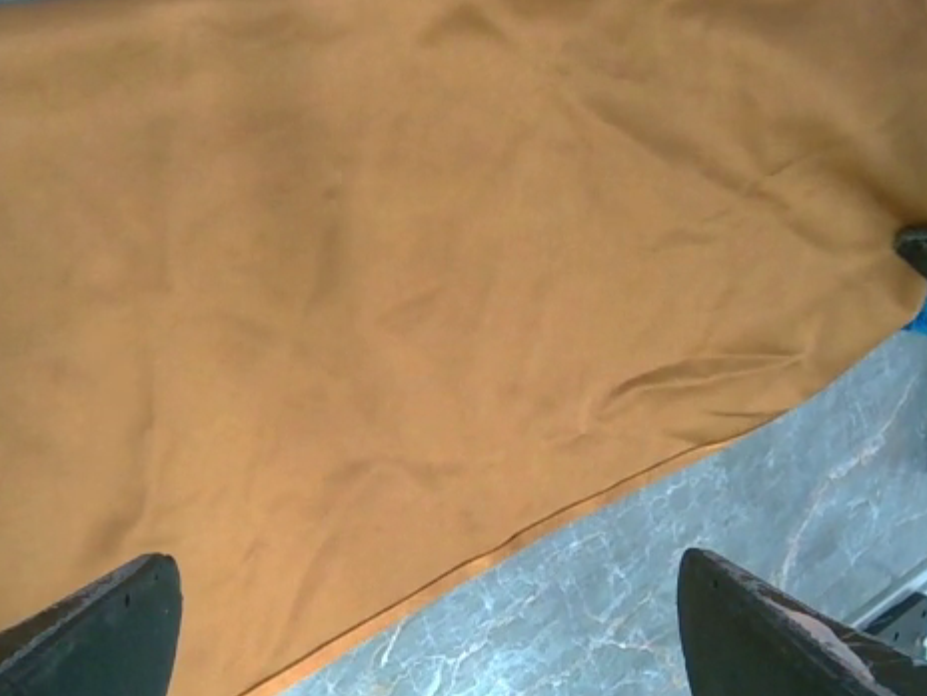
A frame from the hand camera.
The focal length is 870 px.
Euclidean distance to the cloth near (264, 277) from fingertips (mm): 173
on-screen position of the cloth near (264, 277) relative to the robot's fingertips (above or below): above
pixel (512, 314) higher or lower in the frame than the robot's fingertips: higher
